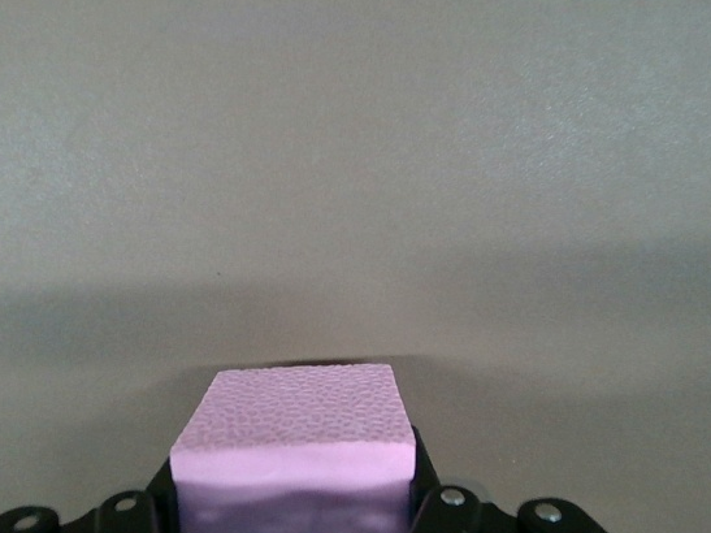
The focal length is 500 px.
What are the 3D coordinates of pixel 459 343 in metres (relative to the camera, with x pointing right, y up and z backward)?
(0.041, -0.031, -0.203)

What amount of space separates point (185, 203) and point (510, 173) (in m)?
0.13

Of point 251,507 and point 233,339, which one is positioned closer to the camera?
point 251,507

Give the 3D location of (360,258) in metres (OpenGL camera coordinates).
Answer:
(0.002, 0.003, -0.199)

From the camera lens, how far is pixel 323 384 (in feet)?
0.53

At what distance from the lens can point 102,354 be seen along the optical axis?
7.97 inches

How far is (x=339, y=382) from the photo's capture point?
160 mm

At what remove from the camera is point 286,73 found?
0.631 feet

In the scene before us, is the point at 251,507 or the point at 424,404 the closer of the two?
the point at 251,507

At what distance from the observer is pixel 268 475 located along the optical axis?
11.7cm

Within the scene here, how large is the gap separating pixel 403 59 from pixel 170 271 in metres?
0.12

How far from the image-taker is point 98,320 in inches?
7.91

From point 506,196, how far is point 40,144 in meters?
0.18

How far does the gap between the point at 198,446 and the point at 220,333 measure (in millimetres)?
85

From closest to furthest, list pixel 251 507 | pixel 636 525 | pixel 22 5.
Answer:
pixel 251 507 < pixel 22 5 < pixel 636 525

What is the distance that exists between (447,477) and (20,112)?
0.23 metres

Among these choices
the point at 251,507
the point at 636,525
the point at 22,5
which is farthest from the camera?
the point at 636,525

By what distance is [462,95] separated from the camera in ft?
0.64

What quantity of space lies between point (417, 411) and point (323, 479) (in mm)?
94

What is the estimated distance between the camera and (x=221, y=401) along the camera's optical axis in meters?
0.15

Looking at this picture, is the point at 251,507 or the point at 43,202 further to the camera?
the point at 43,202

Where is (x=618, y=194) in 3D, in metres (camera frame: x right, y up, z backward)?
(0.101, 0.028, -0.197)

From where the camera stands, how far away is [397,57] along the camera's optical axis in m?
0.19
